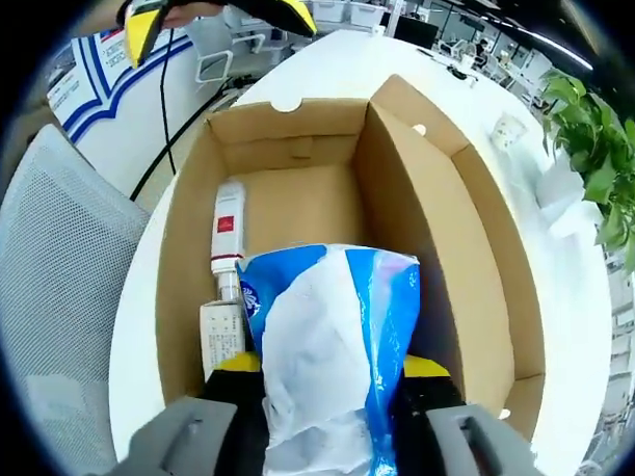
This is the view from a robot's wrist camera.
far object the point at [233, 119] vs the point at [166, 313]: point at [233, 119]
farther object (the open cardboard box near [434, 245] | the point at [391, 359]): open cardboard box near [434, 245]
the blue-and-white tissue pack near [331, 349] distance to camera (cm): 6.9
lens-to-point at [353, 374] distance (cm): 6.4
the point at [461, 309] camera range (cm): 9.9
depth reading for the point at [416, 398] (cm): 5.8
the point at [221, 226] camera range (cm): 17.5
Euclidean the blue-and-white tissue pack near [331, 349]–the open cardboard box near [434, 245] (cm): 8.1
